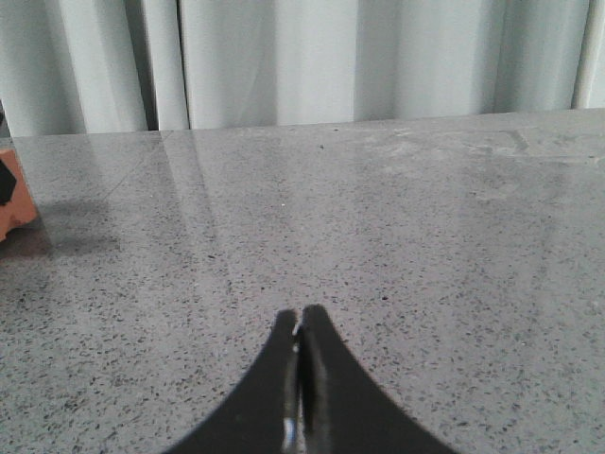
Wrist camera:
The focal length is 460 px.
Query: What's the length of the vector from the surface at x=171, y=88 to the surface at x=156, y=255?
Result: Straight line: 0.365 m.
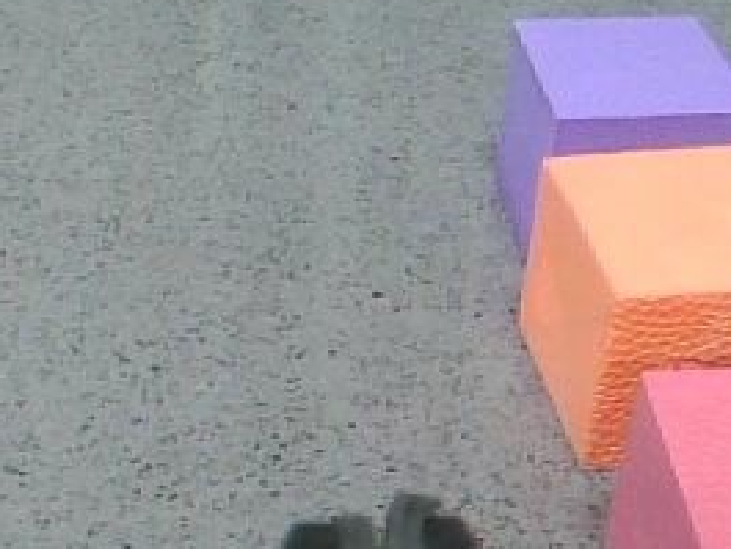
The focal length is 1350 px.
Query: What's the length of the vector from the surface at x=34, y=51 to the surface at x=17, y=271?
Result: Straight line: 0.140 m.
